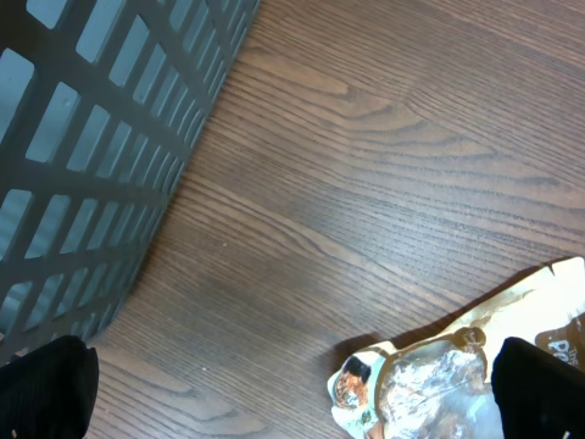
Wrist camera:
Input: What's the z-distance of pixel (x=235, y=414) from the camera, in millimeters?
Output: About 326 millimeters.
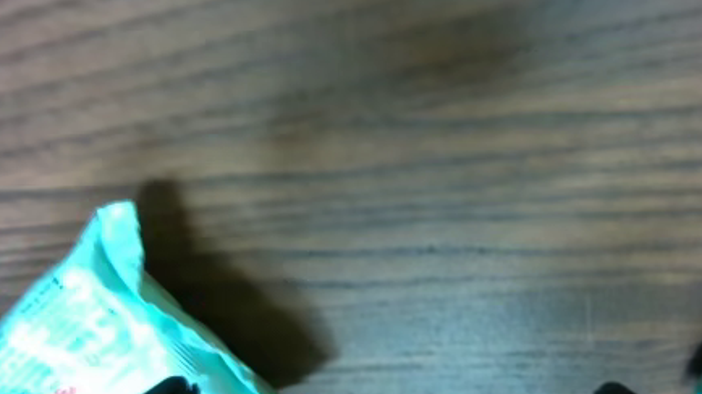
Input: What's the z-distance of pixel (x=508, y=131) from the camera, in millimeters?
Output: About 125 millimeters.
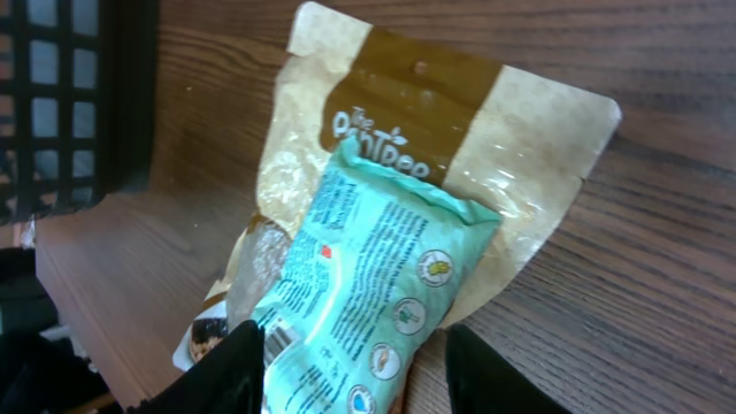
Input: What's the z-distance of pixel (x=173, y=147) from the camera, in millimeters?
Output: About 307 millimeters.
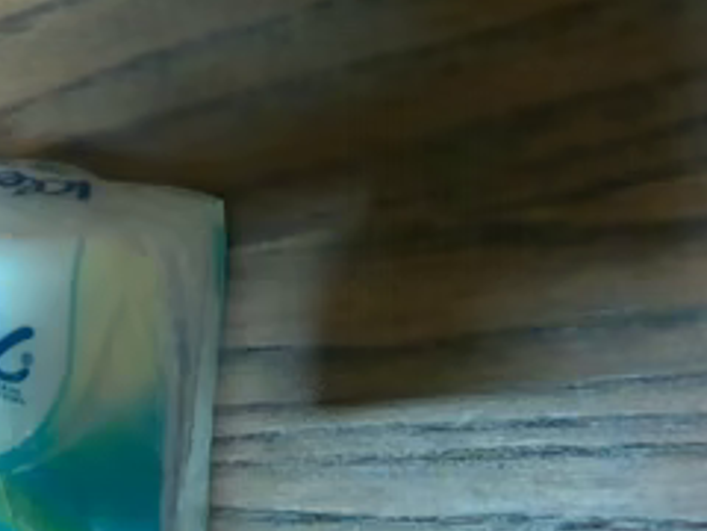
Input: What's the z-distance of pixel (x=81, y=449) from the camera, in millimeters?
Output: About 83 millimeters.
